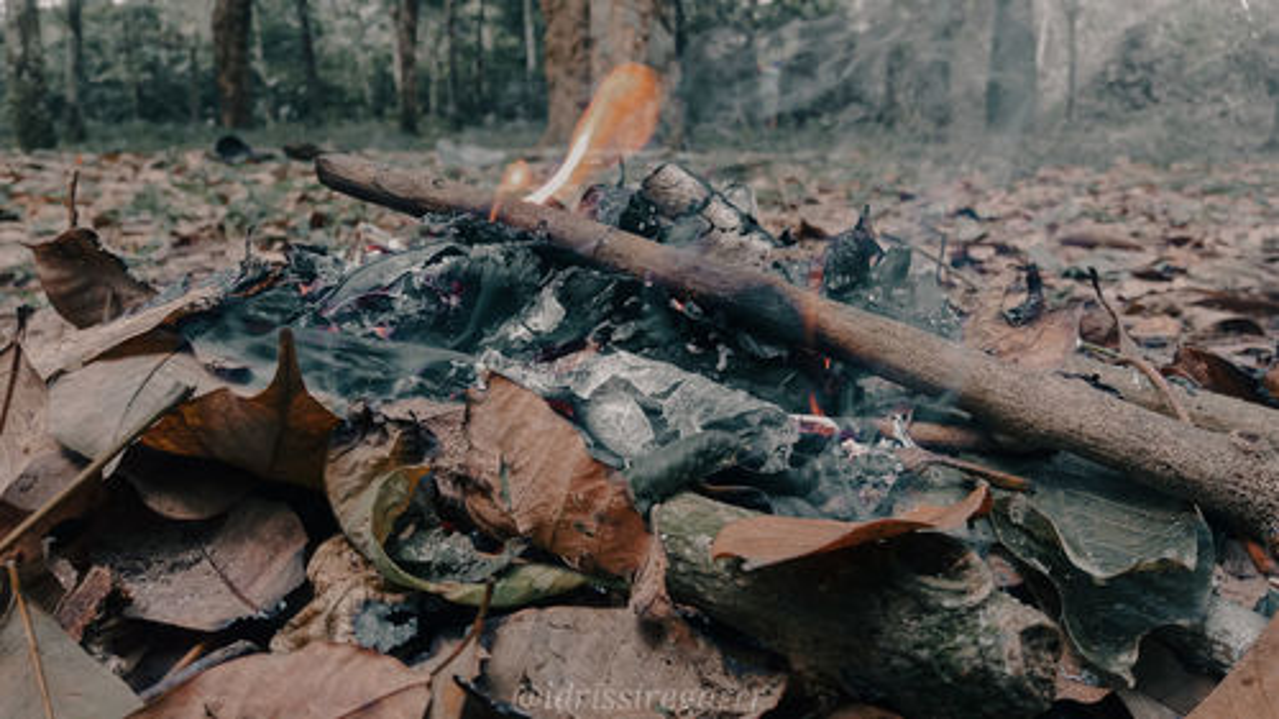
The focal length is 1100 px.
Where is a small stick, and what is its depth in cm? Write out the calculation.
Location: (1137, 354)
Endpoints: (1088, 269), (1188, 423)
Apparent size = √((1188 - 1088)² + (423 - 269)²) = 184 px
True size ≈ 7.9 cm
Depth = focal length × true size / apparent size = 1100 × 7.9 / 184 = 47.2 cm
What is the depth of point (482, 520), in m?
0.377
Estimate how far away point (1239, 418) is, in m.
0.425
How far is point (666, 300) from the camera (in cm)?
46.4
